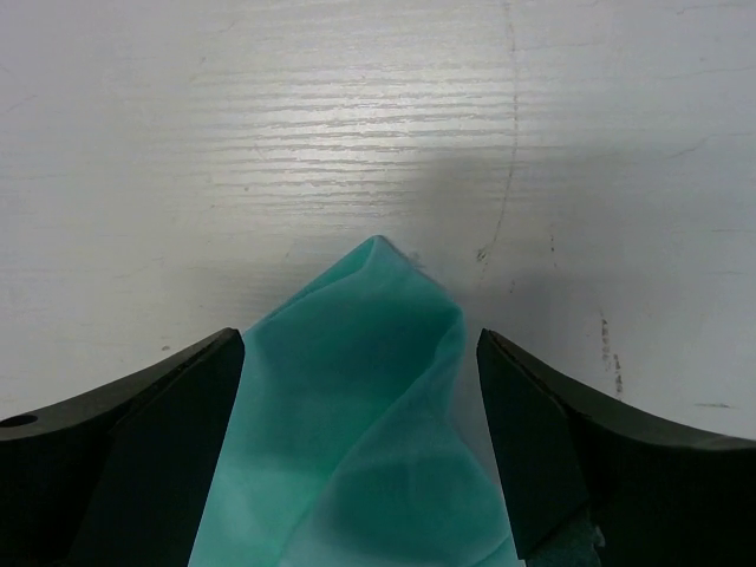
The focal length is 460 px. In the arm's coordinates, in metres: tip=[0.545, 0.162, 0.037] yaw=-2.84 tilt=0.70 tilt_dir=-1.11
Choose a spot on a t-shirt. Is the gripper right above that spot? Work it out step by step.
T-shirt: at (354, 412)
Where the gripper would land: (361, 338)
Gap right in the picture ≈ -0.002 m
Gap up in the picture ≈ -0.028 m
Picture right, in the arm's axes = (cos(yaw), sin(yaw)) = (cos(-2.84), sin(-2.84)) = (-0.955, -0.297)
Picture up, in the arm's axes = (-sin(yaw), cos(yaw)) = (0.297, -0.955)
Move = gap right * picture right + gap up * picture up = -0.002 * (-0.955, -0.297) + (-0.028) * (0.297, -0.955) = (-0.006, 0.027) m
New position = tip + move = (0.545, 0.162) + (-0.006, 0.027) = (0.539, 0.189) m
Distance to move = sqrt((-0.006)^2 + 0.027^2) = 0.028 m
Lined up (within 0.02 m)? 0.028 >= 0.02, so no
